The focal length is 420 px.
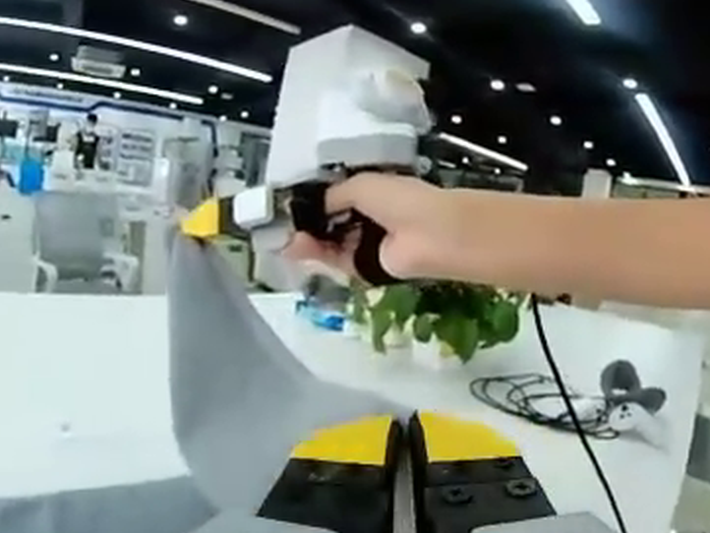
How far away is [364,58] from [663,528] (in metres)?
3.871

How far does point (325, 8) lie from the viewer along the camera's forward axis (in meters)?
3.337

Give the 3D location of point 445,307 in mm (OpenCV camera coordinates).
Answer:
(176, 82, 804)

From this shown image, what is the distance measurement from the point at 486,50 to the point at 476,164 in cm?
173.2

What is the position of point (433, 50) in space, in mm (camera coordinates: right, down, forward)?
(744, -2185, 3763)

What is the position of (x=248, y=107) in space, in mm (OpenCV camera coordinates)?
(-1627, -2282, 5695)

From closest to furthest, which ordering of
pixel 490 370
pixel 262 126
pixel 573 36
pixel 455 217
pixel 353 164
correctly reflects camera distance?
pixel 455 217, pixel 353 164, pixel 490 370, pixel 573 36, pixel 262 126

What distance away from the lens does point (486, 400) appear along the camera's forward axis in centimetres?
74.8

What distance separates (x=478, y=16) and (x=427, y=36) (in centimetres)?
60.7

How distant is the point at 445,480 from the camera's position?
79 millimetres

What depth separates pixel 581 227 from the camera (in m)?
0.193

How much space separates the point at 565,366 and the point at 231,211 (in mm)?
966

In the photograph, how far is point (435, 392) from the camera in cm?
77.8

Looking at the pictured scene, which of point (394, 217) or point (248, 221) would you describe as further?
point (248, 221)

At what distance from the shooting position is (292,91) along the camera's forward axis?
3.928 metres

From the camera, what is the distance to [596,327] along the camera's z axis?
1.383m

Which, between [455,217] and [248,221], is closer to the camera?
[455,217]

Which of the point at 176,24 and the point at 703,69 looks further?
the point at 176,24

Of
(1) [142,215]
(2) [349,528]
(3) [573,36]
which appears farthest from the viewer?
(3) [573,36]

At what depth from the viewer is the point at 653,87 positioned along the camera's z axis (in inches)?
128.85

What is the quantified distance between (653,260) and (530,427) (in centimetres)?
57.4

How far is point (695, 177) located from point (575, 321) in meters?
5.457

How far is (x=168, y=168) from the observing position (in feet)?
11.209
